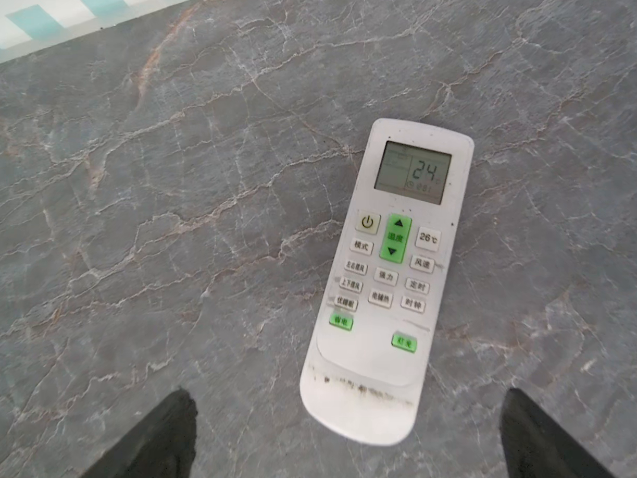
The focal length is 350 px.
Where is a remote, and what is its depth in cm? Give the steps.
Location: (374, 326)
Opposite edges: (331, 269), (442, 294)
Size in the image = sqrt((442 - 331)^2 + (294 - 269)^2) = 114 px
True size ≈ 5.5 cm
Distance = focal length * true size / size in the image = 350 * 5.5 / 114 = 16.9 cm
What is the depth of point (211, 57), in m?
0.24
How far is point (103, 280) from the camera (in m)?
0.21
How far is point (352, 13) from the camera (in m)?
0.23
